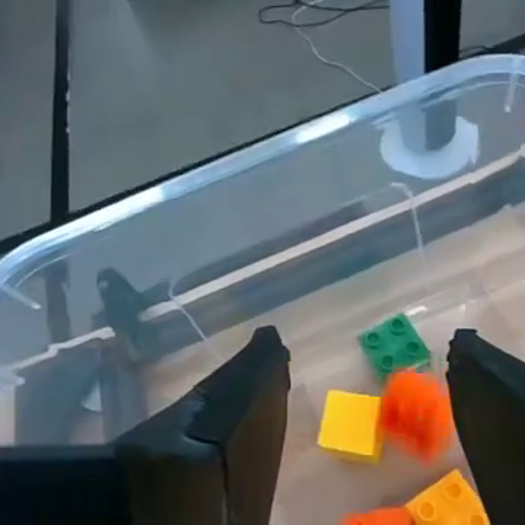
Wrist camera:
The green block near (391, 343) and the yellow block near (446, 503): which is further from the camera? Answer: The green block
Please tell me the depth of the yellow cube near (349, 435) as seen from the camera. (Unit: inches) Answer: 9.6 inches
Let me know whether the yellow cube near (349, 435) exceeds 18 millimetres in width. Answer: Yes
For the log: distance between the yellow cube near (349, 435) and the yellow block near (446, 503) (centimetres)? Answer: 5.6 centimetres
